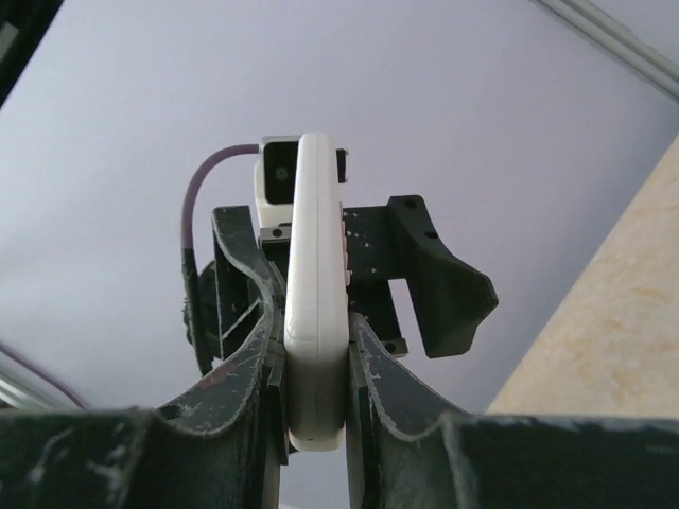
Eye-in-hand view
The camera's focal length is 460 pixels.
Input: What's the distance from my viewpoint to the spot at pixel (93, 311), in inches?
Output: Roughly 30.0 in from the viewpoint.
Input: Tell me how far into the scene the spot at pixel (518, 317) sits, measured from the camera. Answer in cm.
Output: Close to 78.0 cm.
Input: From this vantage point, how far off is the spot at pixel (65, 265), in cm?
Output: Looks like 75.5 cm.
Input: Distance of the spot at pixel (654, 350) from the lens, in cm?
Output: Approximately 50.3 cm.
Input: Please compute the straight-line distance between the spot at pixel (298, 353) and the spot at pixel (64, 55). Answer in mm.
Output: About 821 mm.
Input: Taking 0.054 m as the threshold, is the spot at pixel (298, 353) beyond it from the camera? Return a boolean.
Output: true
